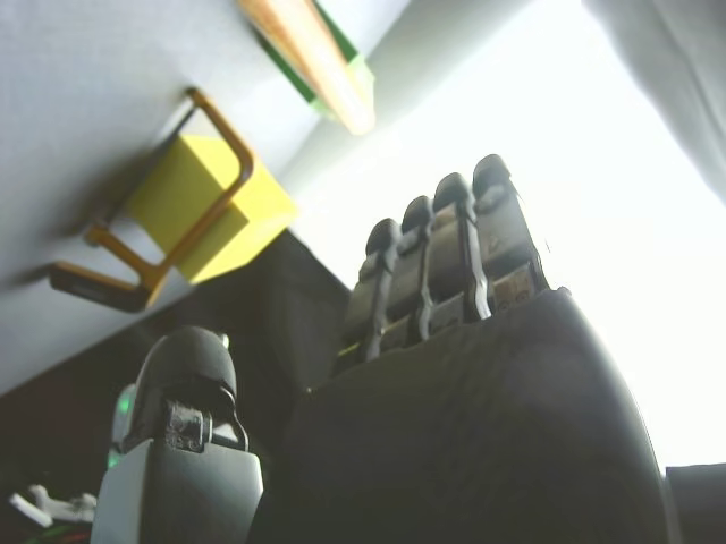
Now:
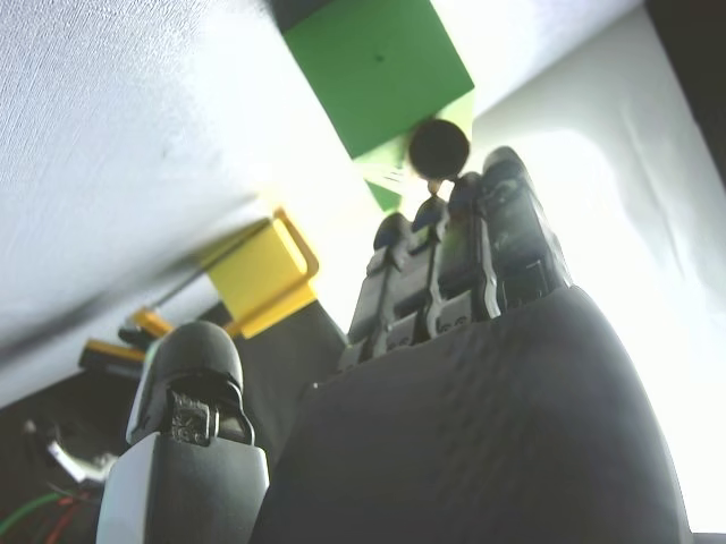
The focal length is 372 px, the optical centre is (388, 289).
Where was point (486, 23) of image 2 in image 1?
out of view
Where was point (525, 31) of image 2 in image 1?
out of view
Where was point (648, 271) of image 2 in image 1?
[676, 138]
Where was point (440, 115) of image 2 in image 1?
out of view
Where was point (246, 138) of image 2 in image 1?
out of view
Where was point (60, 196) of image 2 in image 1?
out of view
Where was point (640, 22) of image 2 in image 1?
out of view
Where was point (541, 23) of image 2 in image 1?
out of view
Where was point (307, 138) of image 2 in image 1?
out of view
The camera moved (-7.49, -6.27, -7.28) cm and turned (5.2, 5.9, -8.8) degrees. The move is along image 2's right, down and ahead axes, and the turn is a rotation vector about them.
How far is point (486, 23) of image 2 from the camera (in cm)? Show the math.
Match in image 1: out of view, so can't triangulate
Depth ≈ 27.0 cm
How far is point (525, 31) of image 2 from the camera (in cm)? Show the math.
Match in image 1: out of view, so can't triangulate
Depth ≈ 33.1 cm
